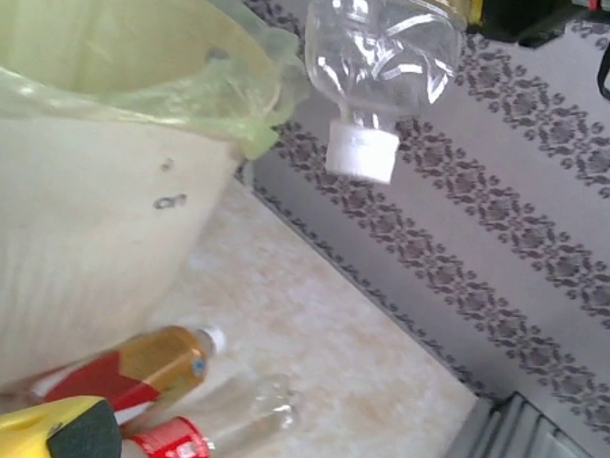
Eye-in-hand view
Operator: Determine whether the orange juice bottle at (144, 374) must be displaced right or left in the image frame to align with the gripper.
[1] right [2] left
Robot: [1]
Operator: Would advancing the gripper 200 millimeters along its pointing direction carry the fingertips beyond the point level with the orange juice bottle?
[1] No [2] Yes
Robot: [1]
